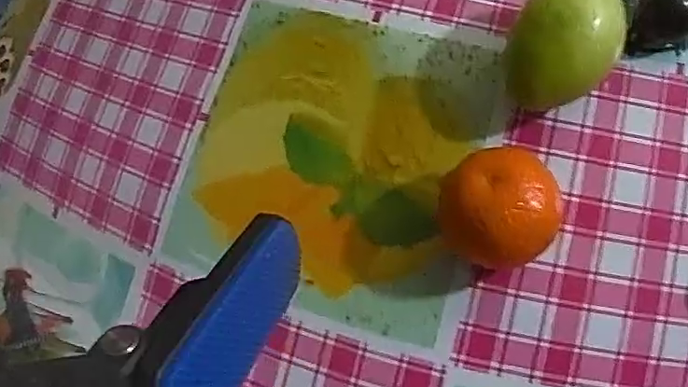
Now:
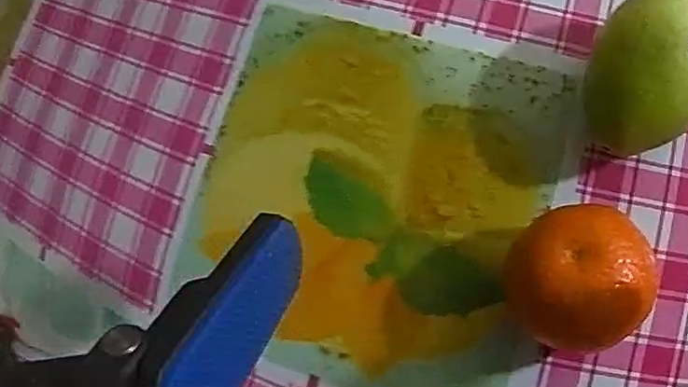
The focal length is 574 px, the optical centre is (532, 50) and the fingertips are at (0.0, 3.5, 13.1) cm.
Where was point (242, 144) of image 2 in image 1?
[232, 111]
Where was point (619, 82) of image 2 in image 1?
[528, 52]
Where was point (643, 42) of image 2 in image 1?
[547, 18]
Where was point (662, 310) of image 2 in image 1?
[576, 244]
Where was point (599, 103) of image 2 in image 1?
[514, 70]
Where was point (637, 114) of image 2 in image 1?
[542, 76]
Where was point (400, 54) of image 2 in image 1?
[362, 37]
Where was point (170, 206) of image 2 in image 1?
[170, 164]
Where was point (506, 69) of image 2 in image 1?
[446, 48]
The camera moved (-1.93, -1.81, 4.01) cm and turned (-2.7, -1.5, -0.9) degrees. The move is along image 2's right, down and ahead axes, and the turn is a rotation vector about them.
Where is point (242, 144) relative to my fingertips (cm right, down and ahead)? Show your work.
Match in image 1: (232, 111)
Lens distortion: significant, but it mostly cancels in the depth
With the camera's turn undone = (232, 111) rotated by (2.7, 1.5, 0.9) degrees = (251, 79)
Shift in y = 79 − 144 = -65 px
Pixels from centre = 79 − 50 = 29 px
Depth = (focal length × move down − pixels from centre × move ahead) ÷ shift = (574 × (-1.81) − 29 × 4.01) ÷ (-65) = (-1038.94 − 116.29) ÷ (-65) = -1155.23 ÷ (-65) = 17.8 cm
Right of the camera ≈ -10.0 cm
Down from the camera ≈ 3.2 cm
Offset = (right, down, depth) − fingertips = (-10.0, 3.2, 17.8) − (0.0, 3.5, 13.1) = (-10.0, -0.3, 4.7) cm
Is that point where the fingertips would close? no
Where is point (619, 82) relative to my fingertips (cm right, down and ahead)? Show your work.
Match in image 1: (528, 52)
Lens distortion: small
With the camera's turn undone = (528, 52) rotated by (2.7, 1.5, 0.9) degrees = (543, 25)
Shift in x = 543 − 619 = -76 px
Pixels from centre = 543 − 532 = 11 px
Depth = (focal length × move right − pixels from centre × move ahead) ÷ shift = (574 × (-1.93) − 11 × 4.01) ÷ (-76) = (-1107.82 − 44.11) ÷ (-76) = -1151.93 ÷ (-76) = 15.2 cm
Right of the camera = (x − centre x) × depth ÷ focal length = (619 − 532) × 15.2 ÷ 574 = 2.3 cm
Down from the camera = (y − centre y) × depth ÷ focal length = (82 − 50) × 15.2 ÷ 574 = 0.8 cm
Offset = (right, down, depth) − fingertips = (2.3, 0.8, 15.2) − (0.0, 3.5, 13.1) = (2.3, -2.7, 2.1) cm
Is that point where the fingertips would close? no
